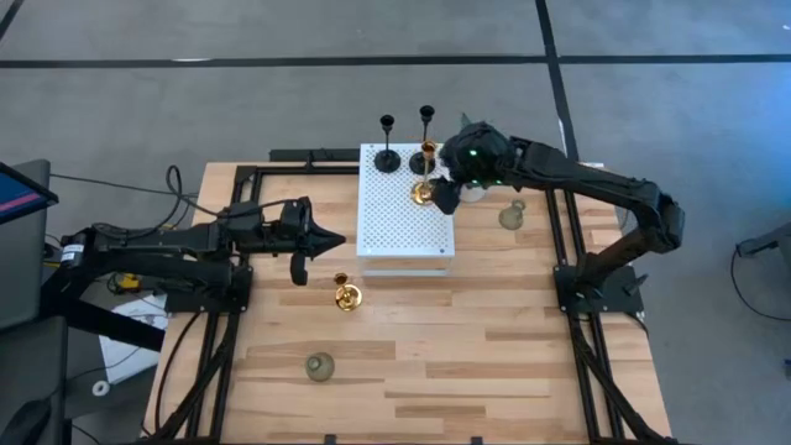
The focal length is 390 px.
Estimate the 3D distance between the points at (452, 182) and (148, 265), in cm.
66.4
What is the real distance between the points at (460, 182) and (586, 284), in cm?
39.1
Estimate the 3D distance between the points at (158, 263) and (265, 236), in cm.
28.5
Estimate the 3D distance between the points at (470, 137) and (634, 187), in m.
0.280
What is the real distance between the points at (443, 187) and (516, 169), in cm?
15.6
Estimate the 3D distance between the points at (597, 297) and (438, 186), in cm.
48.6
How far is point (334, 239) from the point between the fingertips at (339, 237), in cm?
1.3
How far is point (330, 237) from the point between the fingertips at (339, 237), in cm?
1.8
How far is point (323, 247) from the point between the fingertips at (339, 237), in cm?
3.8
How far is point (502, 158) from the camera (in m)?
0.687
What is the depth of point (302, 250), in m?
0.744
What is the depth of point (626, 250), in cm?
76.4
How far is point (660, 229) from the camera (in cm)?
64.5
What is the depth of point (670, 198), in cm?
68.0
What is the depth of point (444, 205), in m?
0.784
